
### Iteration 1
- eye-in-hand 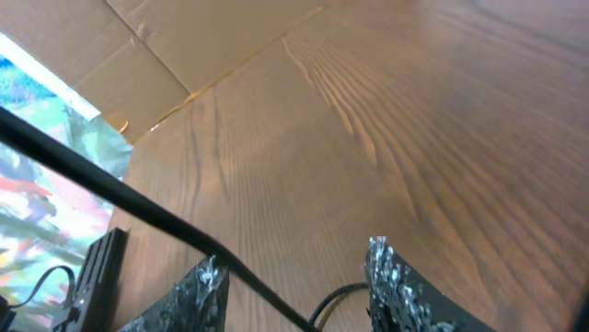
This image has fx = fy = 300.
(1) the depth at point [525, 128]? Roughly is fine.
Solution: around 26 cm
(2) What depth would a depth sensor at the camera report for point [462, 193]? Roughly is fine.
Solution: around 25 cm
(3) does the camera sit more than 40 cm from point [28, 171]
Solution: yes

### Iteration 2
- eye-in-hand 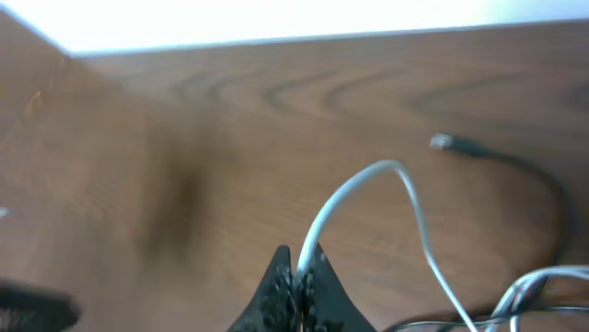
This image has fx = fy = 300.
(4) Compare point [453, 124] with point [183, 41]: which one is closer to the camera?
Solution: point [453, 124]
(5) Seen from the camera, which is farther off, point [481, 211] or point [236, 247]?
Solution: point [236, 247]
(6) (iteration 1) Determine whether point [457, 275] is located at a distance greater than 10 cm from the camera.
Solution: yes
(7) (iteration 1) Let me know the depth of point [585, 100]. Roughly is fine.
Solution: around 24 cm
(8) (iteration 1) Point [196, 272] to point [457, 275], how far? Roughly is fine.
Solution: around 20 cm
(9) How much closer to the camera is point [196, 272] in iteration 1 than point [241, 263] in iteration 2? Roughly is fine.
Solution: 26 cm
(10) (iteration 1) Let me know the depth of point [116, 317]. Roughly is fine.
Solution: around 36 cm
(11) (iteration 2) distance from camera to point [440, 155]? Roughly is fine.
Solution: around 29 cm
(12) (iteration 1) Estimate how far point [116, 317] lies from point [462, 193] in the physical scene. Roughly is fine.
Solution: around 41 cm
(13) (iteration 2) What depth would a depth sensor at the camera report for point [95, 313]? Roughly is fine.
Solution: around 39 cm
